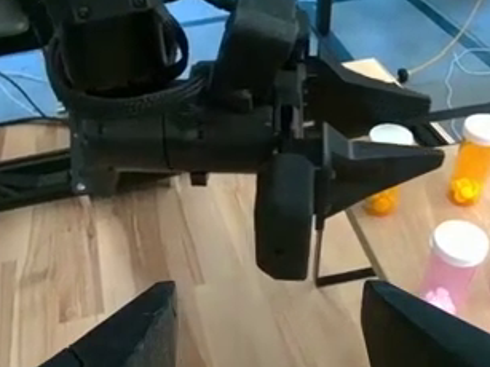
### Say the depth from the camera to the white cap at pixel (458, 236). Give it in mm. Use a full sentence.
The white cap at pixel (458, 236) has a depth from the camera of 264 mm.

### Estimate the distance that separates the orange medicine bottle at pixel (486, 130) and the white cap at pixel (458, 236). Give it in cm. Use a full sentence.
The real-world distance between the orange medicine bottle at pixel (486, 130) and the white cap at pixel (458, 236) is approximately 10.1 cm.

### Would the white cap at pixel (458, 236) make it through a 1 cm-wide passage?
No

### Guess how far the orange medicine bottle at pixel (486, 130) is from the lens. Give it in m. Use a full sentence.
In camera coordinates, the orange medicine bottle at pixel (486, 130) has a depth of 0.327 m.

